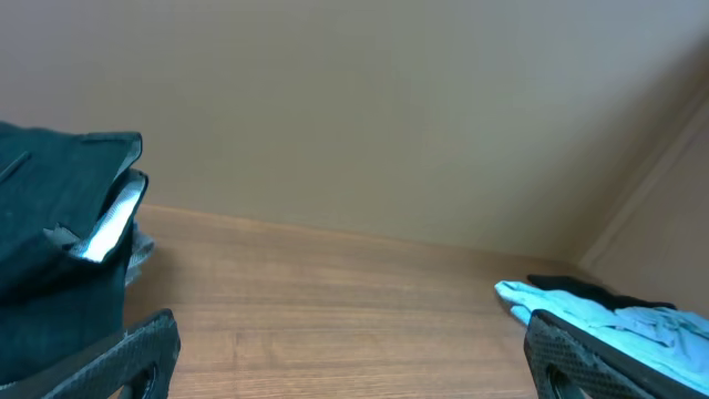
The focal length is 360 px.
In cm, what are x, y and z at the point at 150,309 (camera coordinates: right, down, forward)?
(-21.4, 11.4, 37.2)

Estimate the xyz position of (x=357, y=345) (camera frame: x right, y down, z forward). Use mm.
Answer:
(3, 170, 422)

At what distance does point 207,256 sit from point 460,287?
0.429 meters

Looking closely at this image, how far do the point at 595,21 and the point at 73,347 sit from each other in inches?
35.02

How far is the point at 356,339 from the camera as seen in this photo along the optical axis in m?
0.430

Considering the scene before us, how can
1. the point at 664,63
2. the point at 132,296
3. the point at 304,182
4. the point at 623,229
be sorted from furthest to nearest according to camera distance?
the point at 623,229 → the point at 664,63 → the point at 304,182 → the point at 132,296

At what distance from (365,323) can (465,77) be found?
0.459m

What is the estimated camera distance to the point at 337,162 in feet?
2.100

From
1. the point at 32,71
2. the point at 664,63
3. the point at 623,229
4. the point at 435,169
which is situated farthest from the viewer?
the point at 623,229

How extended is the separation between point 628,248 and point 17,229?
115.3cm

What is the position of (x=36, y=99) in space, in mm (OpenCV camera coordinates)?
(-418, -133, 465)

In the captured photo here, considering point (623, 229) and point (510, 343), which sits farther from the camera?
point (623, 229)

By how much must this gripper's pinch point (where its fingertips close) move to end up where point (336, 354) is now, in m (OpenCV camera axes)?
(-0.020, 0.137, 0.303)

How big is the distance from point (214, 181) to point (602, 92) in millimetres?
798

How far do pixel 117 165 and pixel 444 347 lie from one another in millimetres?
438

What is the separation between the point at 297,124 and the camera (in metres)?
0.587

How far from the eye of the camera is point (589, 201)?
0.903 m

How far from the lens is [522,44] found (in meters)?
0.648

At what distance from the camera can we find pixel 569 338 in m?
0.077

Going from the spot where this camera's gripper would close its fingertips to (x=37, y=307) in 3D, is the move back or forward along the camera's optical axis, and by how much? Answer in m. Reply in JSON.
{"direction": "forward", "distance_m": 0.138}

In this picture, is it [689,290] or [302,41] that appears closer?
[302,41]

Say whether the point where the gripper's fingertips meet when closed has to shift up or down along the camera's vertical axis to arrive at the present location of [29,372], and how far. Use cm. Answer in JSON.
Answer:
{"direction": "down", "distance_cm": 7.3}

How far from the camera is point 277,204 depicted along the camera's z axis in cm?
63.9

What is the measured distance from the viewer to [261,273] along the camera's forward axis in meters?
0.496

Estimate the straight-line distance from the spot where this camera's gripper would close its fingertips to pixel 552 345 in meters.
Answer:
0.049

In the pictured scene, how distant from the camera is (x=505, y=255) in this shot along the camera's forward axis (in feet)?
2.910

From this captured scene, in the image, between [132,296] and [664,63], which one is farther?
[664,63]
